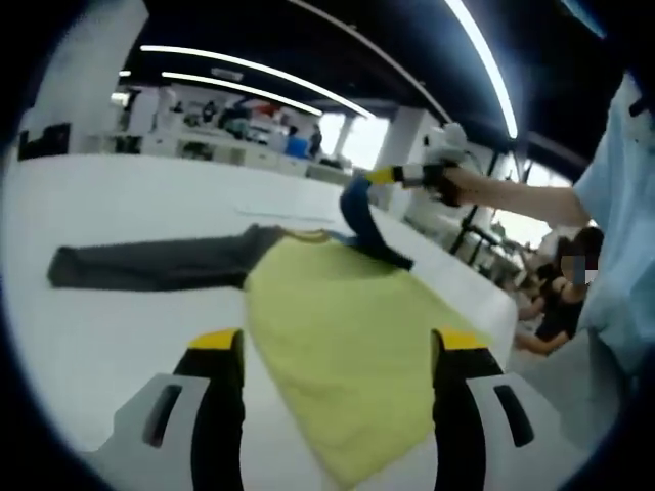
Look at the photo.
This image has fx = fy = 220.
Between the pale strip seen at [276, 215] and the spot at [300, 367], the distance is 41 cm.
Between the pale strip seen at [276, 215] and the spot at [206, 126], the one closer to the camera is the pale strip seen at [276, 215].
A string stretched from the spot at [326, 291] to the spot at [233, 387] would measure 25 cm.
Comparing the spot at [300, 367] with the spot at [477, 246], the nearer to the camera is the spot at [300, 367].
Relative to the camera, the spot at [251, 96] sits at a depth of 471 cm.
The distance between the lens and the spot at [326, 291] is 31 cm.
